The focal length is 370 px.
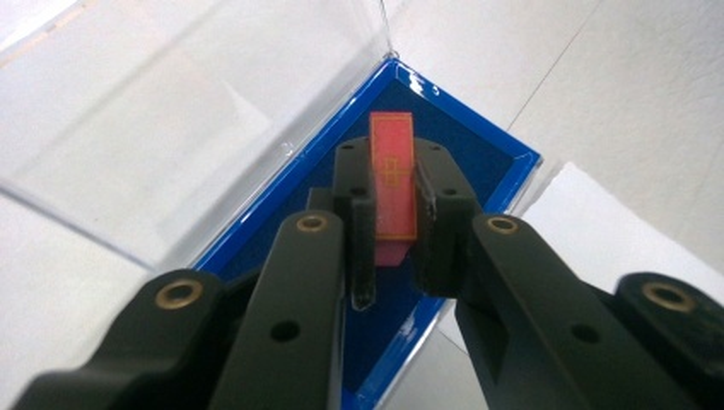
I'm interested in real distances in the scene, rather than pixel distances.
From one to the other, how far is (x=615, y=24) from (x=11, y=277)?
0.32 m

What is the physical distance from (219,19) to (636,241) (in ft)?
0.76

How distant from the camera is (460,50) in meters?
0.20

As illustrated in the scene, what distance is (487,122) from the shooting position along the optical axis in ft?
0.54

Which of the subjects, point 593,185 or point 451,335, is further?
point 593,185

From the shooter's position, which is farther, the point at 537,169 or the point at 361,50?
the point at 361,50

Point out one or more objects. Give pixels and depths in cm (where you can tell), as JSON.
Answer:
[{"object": "small red block", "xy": [391, 142], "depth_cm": 10.6}, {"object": "clear hinged lid", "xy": [205, 128]}, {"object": "shallow blue tray", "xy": [477, 161], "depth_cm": 16.1}]

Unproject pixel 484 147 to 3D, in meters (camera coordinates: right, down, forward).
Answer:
(0.054, -0.025, 0.164)

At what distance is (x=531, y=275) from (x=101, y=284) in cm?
16.1

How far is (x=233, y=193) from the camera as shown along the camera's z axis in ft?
0.54

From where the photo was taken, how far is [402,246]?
104 mm

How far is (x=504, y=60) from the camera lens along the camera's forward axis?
198 mm

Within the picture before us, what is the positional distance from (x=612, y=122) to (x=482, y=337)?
16.9 cm

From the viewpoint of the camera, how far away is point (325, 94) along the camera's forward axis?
184 millimetres

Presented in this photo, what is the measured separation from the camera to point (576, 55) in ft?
0.67

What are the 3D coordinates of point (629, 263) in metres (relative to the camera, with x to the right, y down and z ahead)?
(0.120, 0.026, 0.165)

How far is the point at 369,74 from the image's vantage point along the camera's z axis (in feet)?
0.55

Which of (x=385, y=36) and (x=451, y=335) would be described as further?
(x=385, y=36)
